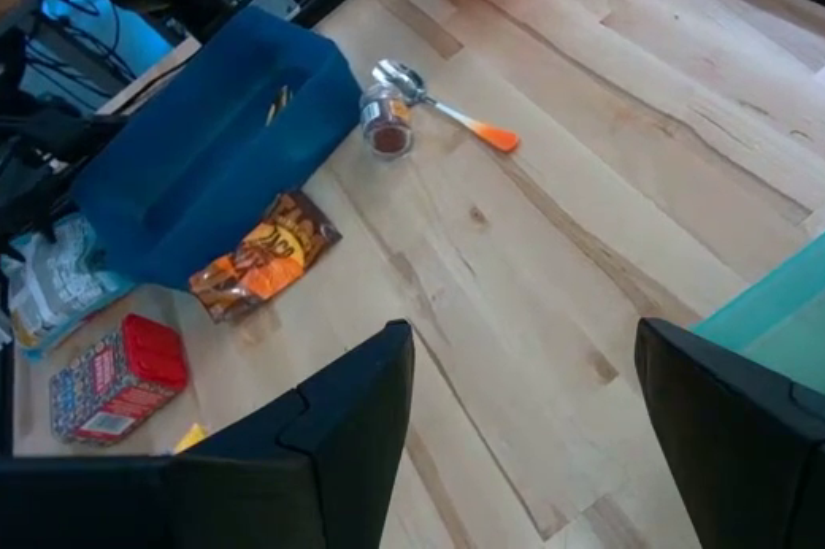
Q1. Would the mint-green plastic tray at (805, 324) remain out ahead of the end effector after it moves 30 centimeters forward? Reply YES or NO.
A1. NO.

Q2. Is the mint-green plastic tray left or right of the gripper, and by how much?
A2. 15.5 centimeters right, more or less.

